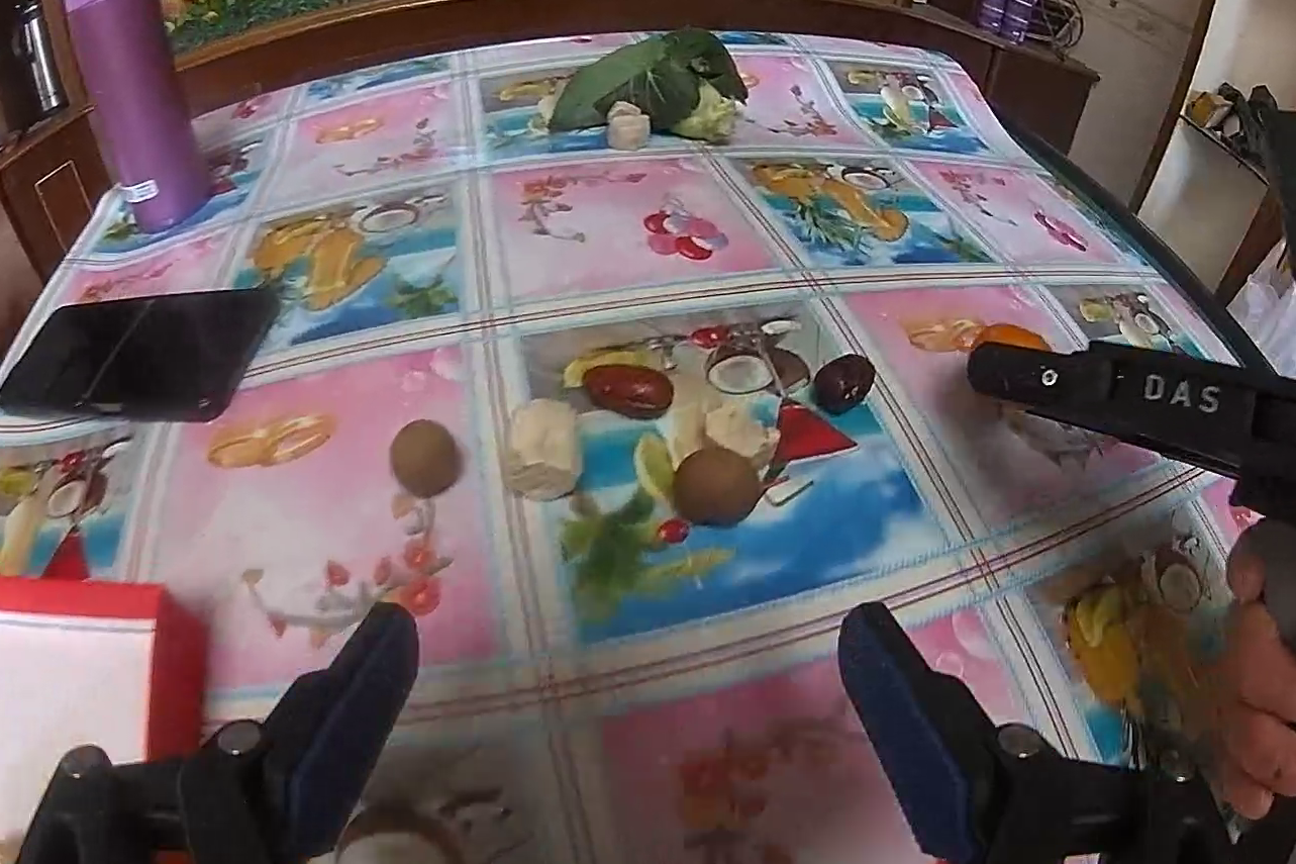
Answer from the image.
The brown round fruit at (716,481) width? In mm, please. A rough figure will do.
The real width of the brown round fruit at (716,481) is roughly 27 millimetres.
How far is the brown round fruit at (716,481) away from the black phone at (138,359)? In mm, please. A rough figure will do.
The brown round fruit at (716,481) and the black phone at (138,359) sit about 259 millimetres from each other.
